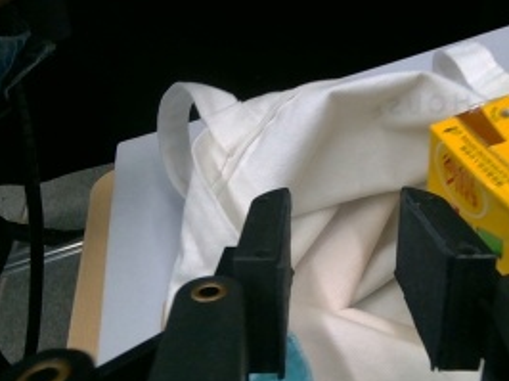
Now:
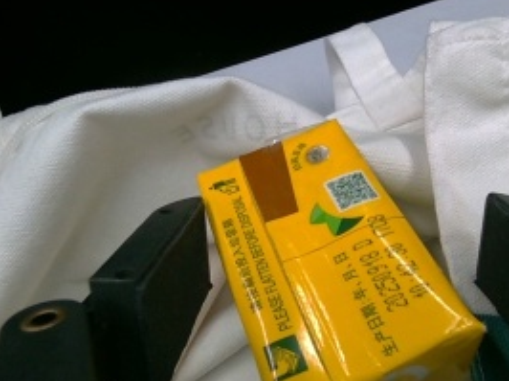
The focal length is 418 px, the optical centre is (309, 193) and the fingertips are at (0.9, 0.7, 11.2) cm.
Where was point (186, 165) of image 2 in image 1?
[371, 135]
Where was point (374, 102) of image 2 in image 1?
[493, 91]
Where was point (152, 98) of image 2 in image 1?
[372, 83]
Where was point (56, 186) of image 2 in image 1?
[308, 140]
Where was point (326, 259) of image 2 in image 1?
out of view
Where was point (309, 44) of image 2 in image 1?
[416, 57]
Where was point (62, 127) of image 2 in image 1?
[315, 102]
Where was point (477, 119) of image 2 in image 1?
out of view
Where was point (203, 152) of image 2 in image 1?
[385, 125]
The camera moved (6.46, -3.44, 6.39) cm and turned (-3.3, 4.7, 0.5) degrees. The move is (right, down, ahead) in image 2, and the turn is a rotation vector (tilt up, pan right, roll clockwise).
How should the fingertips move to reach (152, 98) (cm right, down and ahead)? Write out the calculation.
Match in image 1: (372, 83)
Lens distortion: small
Without the rotation = (372, 83) rotated by (3.3, -4.7, -0.5) degrees = (337, 58)
Shift in x = 337 − 152 = 185 px
Pixels from centre = 337 − 309 = 28 px
Depth = (focal length × move right − pixels from centre × move ahead) / shift = (418 × 6.46 − 28 × 6.39) / 185 = (2700.28 − 178.92) / 185 = 2521.36 / 185 = 13.6 cm
Right of the camera = (x − centre x) × depth / focal length = (152 − 309) × 13.6 / 418 = -5.1 cm
Down from the camera = (y − centre y) × depth / focal length = (98 − 193) × 13.6 / 418 = -3.1 cm
Offset = (right, down, depth) − fingertips = (-5.1, -3.1, 13.6) − (0.9, 0.7, 11.2) = (-6.0, -3.8, 2.4) cm
Between the fingers? no
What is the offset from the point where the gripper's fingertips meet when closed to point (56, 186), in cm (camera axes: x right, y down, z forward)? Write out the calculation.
Match in image 1: (308, 140)
Lens distortion: small
Without the rotation = (308, 140) rotated by (3.3, -4.7, -0.5) degrees = (273, 115)
Shift in x = 273 − 56 = 217 px
Pixels from centre = 273 − 309 = -36 px
Depth = (focal length × move right − pixels from centre × move ahead) / shift = (418 × 6.46 − (-36) × 6.39) / 217 = (2700.28 − (-230.04)) / 217 = 2930.32 / 217 = 13.5 cm
Right of the camera = (x − centre x) × depth / focal length = (56 − 309) × 13.5 / 418 = -8.2 cm
Down from the camera = (y − centre y) × depth / focal length = (186 − 193) × 13.5 / 418 = -0.2 cm
Offset = (right, down, depth) − fingertips = (-8.2, -0.2, 13.5) − (0.9, 0.7, 11.2) = (-9.1, -0.9, 2.3) cm
Between the fingers? no
